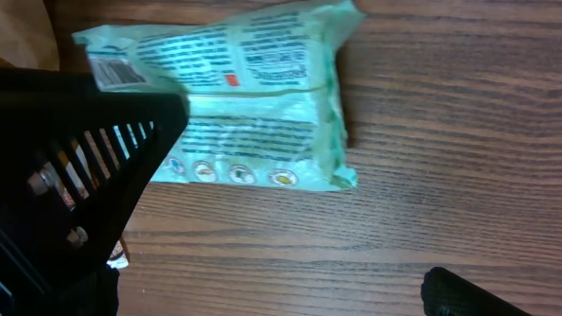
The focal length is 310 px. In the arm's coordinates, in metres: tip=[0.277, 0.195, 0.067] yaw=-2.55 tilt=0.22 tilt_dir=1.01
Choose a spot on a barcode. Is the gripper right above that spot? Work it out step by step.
Barcode: pixel (114, 72)
Going straight down, the gripper lands at: (306, 167)
Offset right in the picture ≈ -0.085 m
Offset up in the picture ≈ 0.047 m
Picture right, in the arm's axes = (cos(yaw), sin(yaw)) = (cos(-2.55), sin(-2.55)) = (-0.830, -0.558)
Picture up, in the arm's axes = (-sin(yaw), cos(yaw)) = (0.558, -0.830)
Move = offset right × picture right + offset up × picture up = -0.085 × (-0.830, -0.558) + 0.047 × (0.558, -0.830) = (0.097, 0.008) m
Goal = tip + move = (0.277, 0.195) + (0.097, 0.008) = (0.374, 0.203) m
Length of the move = √(0.097² + 0.008²) = 0.097 m
Lined up (within 0.02 m)? 0.097 ≥ 0.02, so no
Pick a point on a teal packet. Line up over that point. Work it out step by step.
Teal packet: pixel (247, 64)
Going straight down, the gripper lands at: (306, 167)
Offset right in the picture ≈ -0.020 m
Offset up in the picture ≈ 0.056 m
Picture right, in the arm's axes = (cos(yaw), sin(yaw)) = (cos(-2.55), sin(-2.55)) = (-0.830, -0.558)
Picture up, in the arm's axes = (-sin(yaw), cos(yaw)) = (0.558, -0.830)
Move = offset right × picture right + offset up × picture up = -0.020 × (-0.830, -0.558) + 0.056 × (0.558, -0.830) = (0.048, -0.035) m
Goal = tip + move = (0.277, 0.195) + (0.048, -0.035) = (0.325, 0.160) m
Length of the move = √(0.048² + (-0.035)²) = 0.059 m
Lined up to begin with (within 0.02 m)? 0.059 ≥ 0.02, so no
